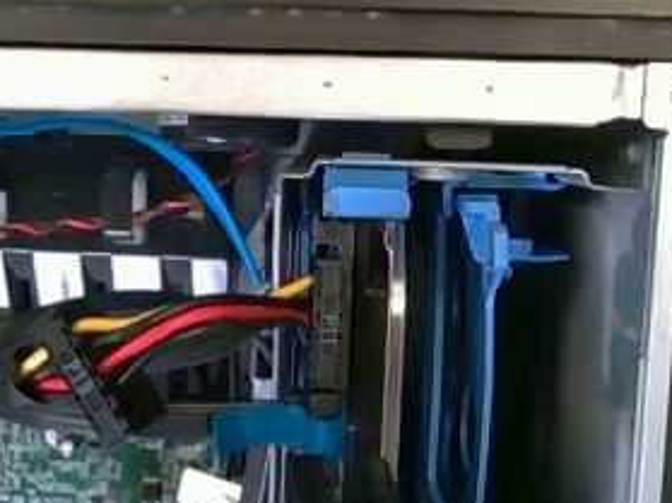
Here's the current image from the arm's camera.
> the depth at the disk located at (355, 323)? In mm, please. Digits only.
193
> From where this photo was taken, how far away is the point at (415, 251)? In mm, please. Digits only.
225
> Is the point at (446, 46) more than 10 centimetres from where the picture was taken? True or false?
True
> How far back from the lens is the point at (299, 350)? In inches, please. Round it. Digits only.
8
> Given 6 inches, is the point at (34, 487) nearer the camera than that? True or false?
False
